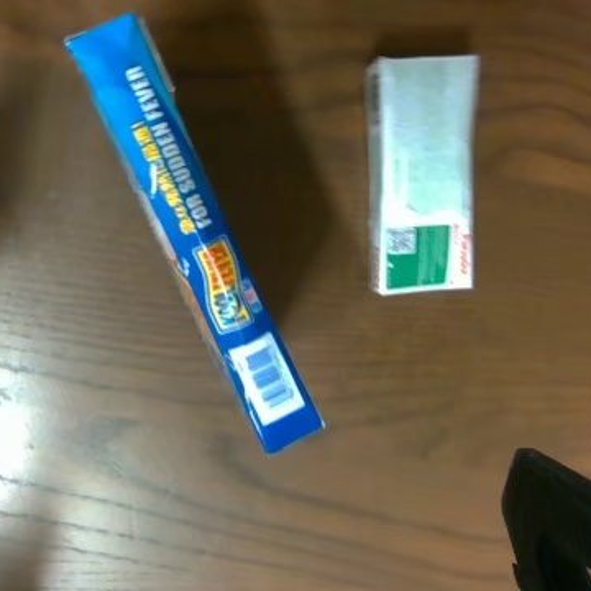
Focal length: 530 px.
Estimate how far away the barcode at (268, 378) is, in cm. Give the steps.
Real span ≈ 1.8 cm
Edges: (245, 389), (288, 369)
Span in pixels = sqrt((288 - 245)^2 + (389 - 369)^2) = 47 px
Depth = focal length * real span / span in pixels = 530 * 1.8 / 47 = 20.3 cm
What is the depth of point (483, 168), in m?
0.305
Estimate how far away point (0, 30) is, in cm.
26.4
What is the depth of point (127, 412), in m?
0.310
